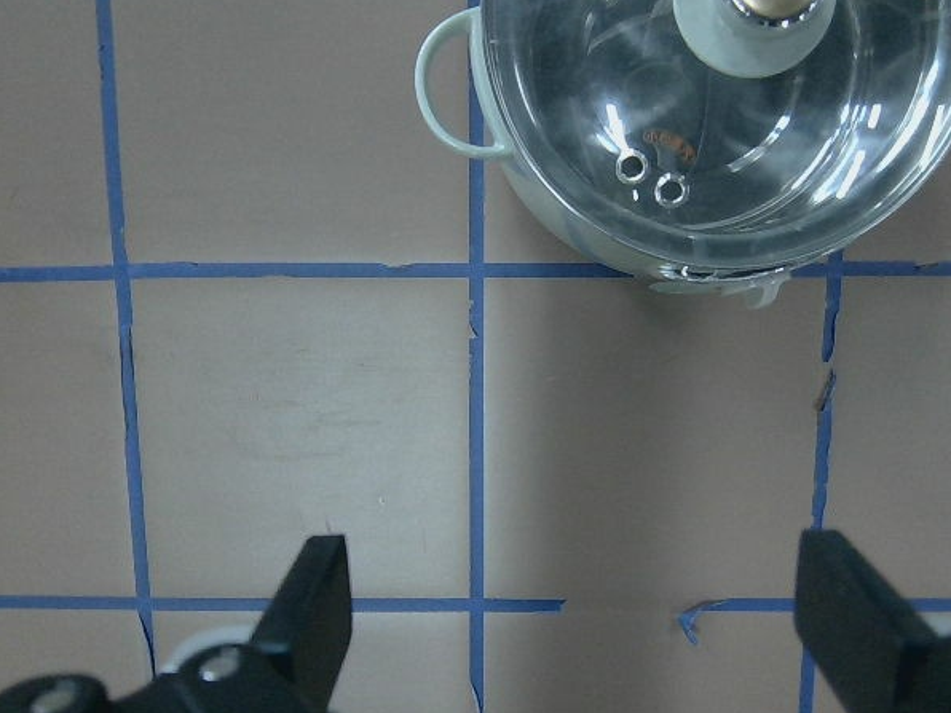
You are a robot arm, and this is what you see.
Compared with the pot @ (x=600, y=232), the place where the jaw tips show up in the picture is lower.
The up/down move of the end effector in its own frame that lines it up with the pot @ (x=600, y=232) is 6.3 centimeters up.
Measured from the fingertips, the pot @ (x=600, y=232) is 23.1 centimeters away.
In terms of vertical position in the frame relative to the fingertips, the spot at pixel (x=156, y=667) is further down.
